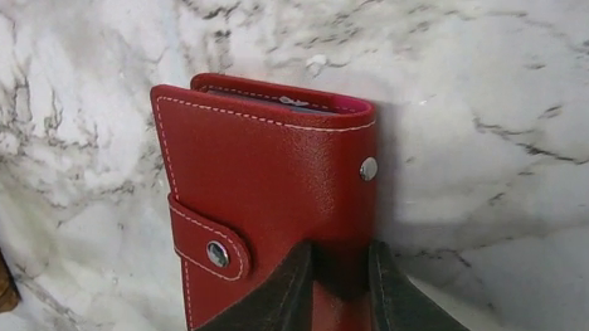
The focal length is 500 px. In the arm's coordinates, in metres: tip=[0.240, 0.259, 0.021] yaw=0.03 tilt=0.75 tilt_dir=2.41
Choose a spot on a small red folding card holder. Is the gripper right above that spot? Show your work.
Small red folding card holder: pixel (269, 161)
Going straight down, the gripper lands at: (344, 254)
Offset right in the picture ≈ -0.017 m
Offset up in the picture ≈ 0.030 m
Picture right, in the arm's axes = (cos(yaw), sin(yaw)) = (cos(0.03), sin(0.03)) = (1.000, 0.030)
Picture up, in the arm's axes = (-sin(yaw), cos(yaw)) = (-0.030, 1.000)
Move = offset right × picture right + offset up × picture up = -0.017 × (1.000, 0.030) + 0.030 × (-0.030, 1.000) = (-0.018, 0.029) m
New position = tip + move = (0.240, 0.259) + (-0.018, 0.029) = (0.222, 0.288) m
Length of the move = √((-0.018)² + 0.029²) = 0.034 m
Lined up (within 0.02 m)? 0.034 ≥ 0.02, so no
